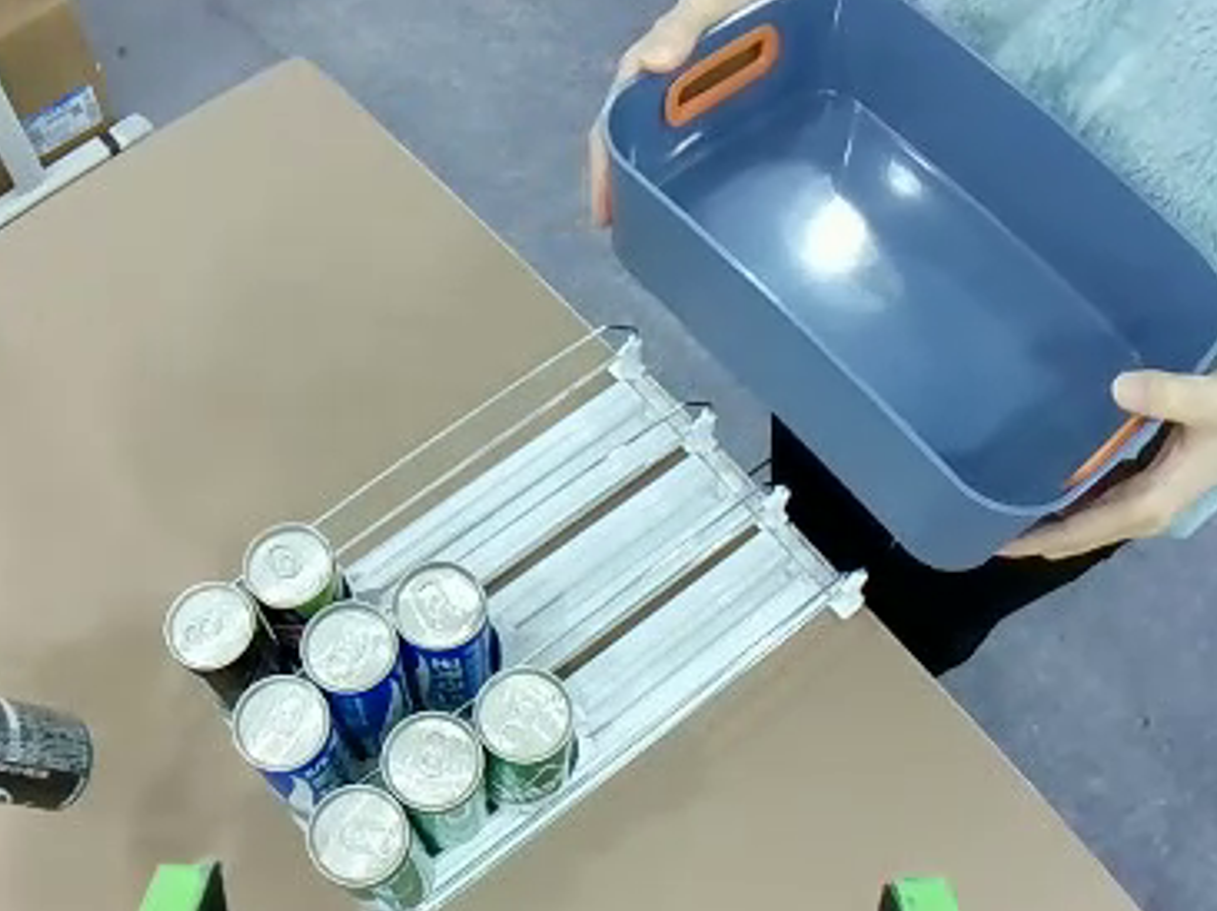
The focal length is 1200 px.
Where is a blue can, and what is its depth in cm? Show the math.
Location: (440, 606)
Edge pixels: (407, 646), (491, 626)
Apparent span = sqrt((491 - 407)**2 + (646 - 626)**2) = 86 px
Actual span ~ 4.5 cm
Distance from the camera = focal length * actual span / apparent span = 1200 * 4.5 / 86 = 62.8 cm
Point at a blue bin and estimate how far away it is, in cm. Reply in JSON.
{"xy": [882, 237], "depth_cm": 62.9}
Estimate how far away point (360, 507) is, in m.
0.81
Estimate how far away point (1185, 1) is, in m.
0.47
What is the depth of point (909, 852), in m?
0.71
